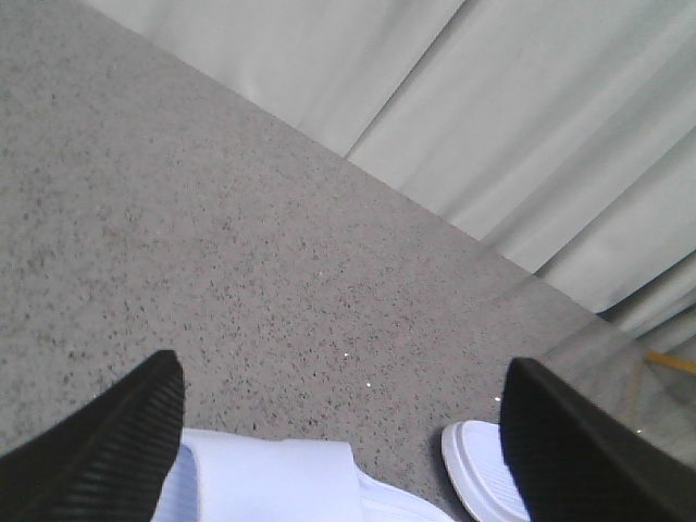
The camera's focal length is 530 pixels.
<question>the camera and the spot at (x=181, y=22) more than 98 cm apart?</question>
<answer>no</answer>
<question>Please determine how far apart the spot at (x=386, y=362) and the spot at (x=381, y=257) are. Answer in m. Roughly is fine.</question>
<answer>~0.14 m</answer>
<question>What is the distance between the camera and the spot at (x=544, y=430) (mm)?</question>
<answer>~96 mm</answer>
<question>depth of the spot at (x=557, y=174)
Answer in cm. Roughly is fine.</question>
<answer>~76 cm</answer>
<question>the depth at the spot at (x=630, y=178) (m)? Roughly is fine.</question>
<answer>~0.74 m</answer>
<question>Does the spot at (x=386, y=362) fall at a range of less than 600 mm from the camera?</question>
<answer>yes</answer>
